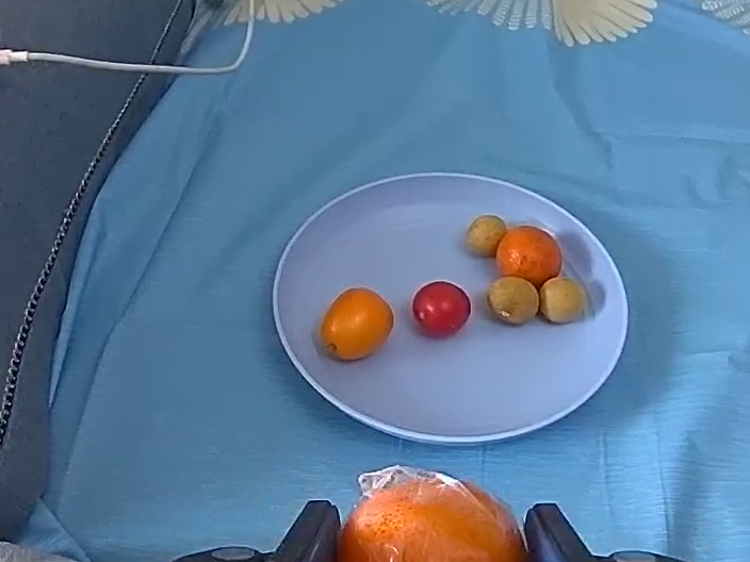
Operator: Which is the wider of the two in real life, the light blue plate located at [460, 401] or the kumquat located at [356, 324]?
Robot: The light blue plate.
Operator: The cherry tomato located at [441, 308] stays where it is. Does the light blue plate located at [460, 401] need to move up or down in the image to get there?
Robot: Up.
Operator: As the camera sees it, how much left or right, up or down, and forward or back does the light blue plate located at [460, 401] need to travel to get to the kumquat located at [356, 324]?
Robot: Left by 5.5 cm; up by 4.1 cm; back by 0.2 cm.
